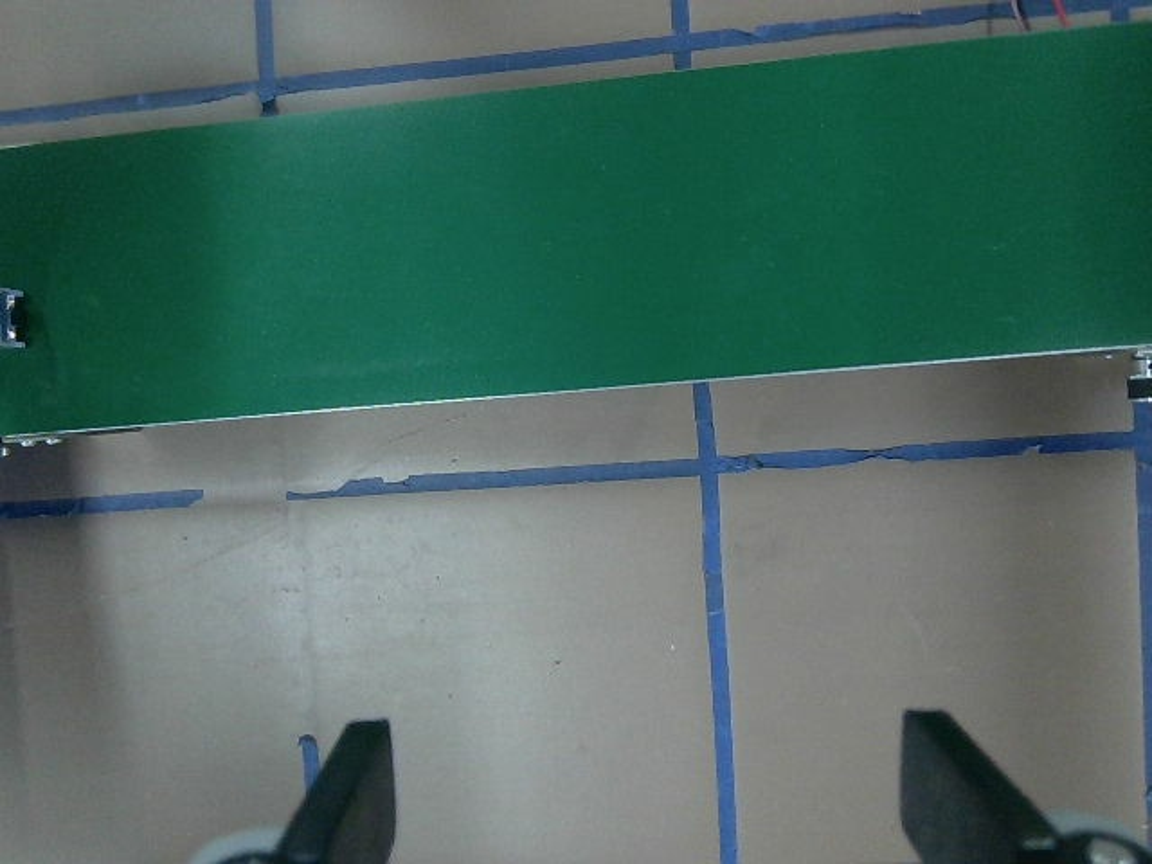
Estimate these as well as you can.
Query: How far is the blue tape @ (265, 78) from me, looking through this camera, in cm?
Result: 48.9 cm
